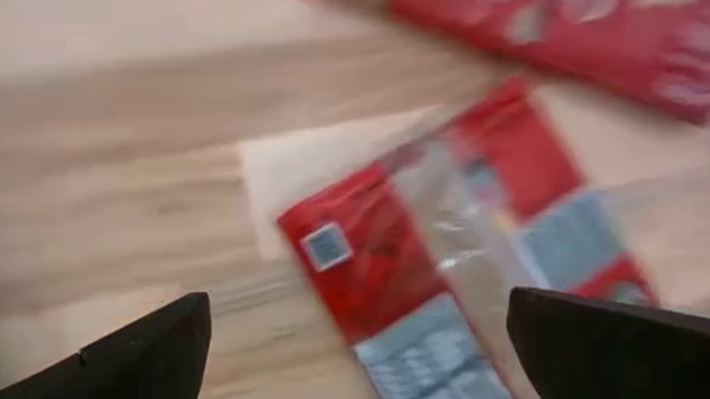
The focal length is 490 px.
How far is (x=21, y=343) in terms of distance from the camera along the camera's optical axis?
0.161 m

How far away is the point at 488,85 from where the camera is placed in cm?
21.7

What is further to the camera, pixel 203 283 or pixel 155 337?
pixel 203 283

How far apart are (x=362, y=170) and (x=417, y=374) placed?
0.266ft

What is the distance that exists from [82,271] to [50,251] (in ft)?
0.044

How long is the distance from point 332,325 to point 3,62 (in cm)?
15.8

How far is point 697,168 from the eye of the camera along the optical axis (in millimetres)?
236

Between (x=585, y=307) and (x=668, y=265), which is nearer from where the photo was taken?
(x=585, y=307)

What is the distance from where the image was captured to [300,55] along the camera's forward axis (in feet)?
0.655

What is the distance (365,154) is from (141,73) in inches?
3.65

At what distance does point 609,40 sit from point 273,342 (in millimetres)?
183

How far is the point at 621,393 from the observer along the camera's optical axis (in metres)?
0.073

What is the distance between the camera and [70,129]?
0.175 metres

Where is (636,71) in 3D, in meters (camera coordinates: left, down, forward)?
(-0.114, -0.052, 0.213)

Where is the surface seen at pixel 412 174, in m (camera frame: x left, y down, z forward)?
(-0.023, -0.010, 0.201)

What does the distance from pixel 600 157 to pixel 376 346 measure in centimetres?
13.0

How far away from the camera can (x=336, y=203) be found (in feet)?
0.619

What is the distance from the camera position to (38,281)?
0.165m

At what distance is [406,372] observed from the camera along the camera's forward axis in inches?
7.21

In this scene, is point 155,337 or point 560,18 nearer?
point 155,337

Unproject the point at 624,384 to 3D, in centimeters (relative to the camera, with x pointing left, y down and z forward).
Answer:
(-3.9, 2.7, 7.2)
